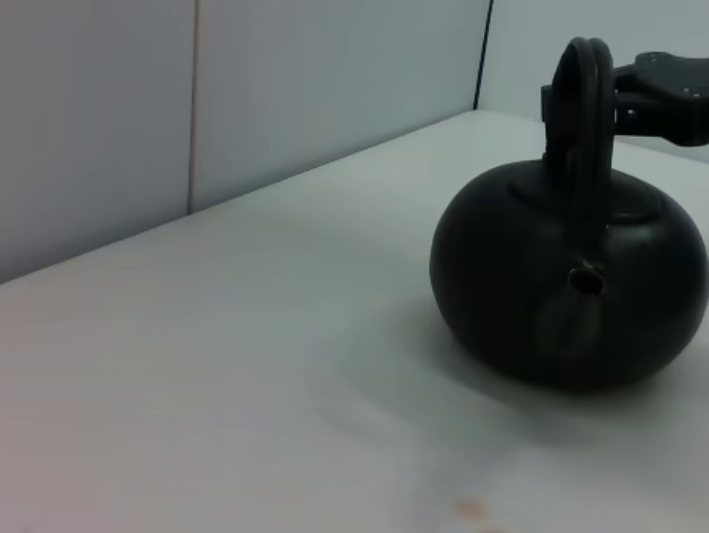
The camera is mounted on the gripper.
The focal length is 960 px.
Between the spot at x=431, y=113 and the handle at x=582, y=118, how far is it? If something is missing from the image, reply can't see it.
46 centimetres

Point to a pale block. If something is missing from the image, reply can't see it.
can't see it

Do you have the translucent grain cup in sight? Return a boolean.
False

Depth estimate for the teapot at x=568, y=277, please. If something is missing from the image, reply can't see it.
40 centimetres

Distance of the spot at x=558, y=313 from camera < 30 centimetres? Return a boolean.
False

